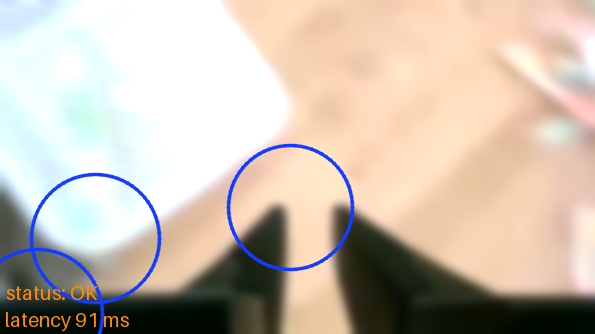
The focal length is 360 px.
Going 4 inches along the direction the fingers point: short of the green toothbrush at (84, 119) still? Yes
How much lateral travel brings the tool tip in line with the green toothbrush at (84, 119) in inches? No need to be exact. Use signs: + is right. -6
